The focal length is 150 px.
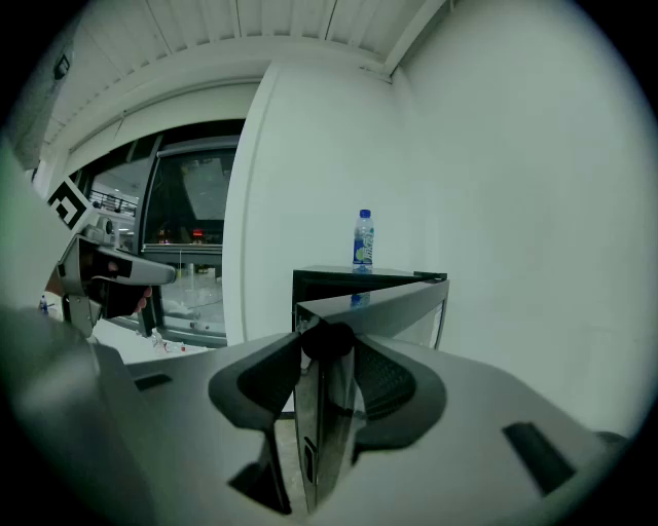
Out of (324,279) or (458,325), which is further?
(458,325)

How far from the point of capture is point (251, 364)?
6.2cm

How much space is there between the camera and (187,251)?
0.770 meters

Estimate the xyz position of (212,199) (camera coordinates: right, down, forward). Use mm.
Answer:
(-853, -434, 924)

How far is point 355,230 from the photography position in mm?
535

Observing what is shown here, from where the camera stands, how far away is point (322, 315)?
3.91 inches

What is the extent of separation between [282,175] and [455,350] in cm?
120.1

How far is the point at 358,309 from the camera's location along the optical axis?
0.362 feet

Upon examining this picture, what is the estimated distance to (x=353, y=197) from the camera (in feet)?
2.541

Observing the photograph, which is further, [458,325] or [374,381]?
[458,325]

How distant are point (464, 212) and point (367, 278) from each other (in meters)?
0.608

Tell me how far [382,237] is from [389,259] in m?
0.122

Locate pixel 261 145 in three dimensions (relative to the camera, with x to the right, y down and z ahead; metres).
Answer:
(-0.368, -0.615, 0.684)

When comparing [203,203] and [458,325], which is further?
[203,203]

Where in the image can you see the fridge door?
(396,313)

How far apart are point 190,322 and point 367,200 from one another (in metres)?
1.705

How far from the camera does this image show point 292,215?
28.36 inches

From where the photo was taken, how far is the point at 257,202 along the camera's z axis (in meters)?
0.690
